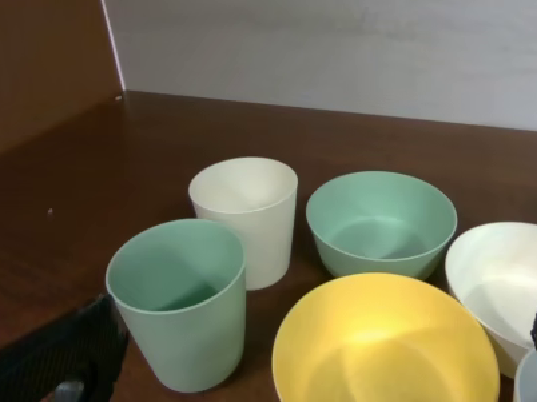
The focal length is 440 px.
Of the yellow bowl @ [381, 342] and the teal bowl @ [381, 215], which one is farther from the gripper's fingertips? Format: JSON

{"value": "teal bowl"}

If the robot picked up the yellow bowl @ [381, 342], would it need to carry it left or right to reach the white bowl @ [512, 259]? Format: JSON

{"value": "right"}

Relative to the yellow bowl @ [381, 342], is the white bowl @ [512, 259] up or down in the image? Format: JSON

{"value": "up"}

